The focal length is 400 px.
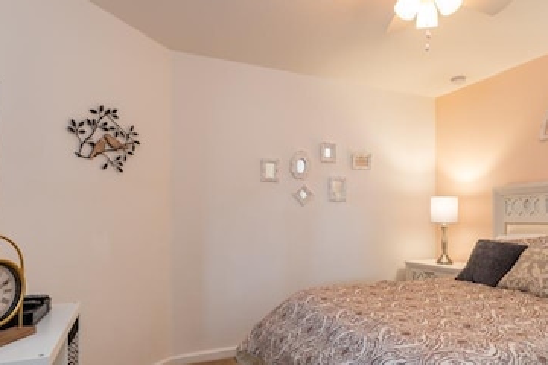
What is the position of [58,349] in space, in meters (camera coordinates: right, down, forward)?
(-0.66, 0.53, 1.34)

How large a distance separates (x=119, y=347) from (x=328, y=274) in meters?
1.87

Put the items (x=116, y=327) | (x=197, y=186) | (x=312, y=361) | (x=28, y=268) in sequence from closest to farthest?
1. (x=312, y=361)
2. (x=28, y=268)
3. (x=116, y=327)
4. (x=197, y=186)

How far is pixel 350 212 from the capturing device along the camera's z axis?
13.0 ft

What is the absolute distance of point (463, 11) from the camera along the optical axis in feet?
8.40

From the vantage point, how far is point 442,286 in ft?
8.44

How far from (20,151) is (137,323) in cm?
137

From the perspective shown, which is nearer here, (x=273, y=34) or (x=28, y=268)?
(x=28, y=268)

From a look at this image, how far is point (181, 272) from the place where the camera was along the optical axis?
3.37 m

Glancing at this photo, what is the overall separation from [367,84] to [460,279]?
7.24 feet

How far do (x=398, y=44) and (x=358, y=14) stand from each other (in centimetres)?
60

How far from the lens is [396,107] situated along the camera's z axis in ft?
14.0

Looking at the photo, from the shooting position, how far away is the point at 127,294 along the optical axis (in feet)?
9.62

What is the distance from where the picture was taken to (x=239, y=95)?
3.68 meters

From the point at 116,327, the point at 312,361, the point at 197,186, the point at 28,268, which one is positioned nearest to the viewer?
the point at 312,361

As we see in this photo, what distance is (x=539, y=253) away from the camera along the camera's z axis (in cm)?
237

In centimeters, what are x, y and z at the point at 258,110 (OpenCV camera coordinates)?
(-10, -64, 373)

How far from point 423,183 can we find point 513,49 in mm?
1660

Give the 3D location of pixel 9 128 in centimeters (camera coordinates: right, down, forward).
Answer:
(-136, -27, 239)

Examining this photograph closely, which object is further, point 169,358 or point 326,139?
point 326,139

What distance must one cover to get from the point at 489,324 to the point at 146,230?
245cm

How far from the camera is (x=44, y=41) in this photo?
2.59 m
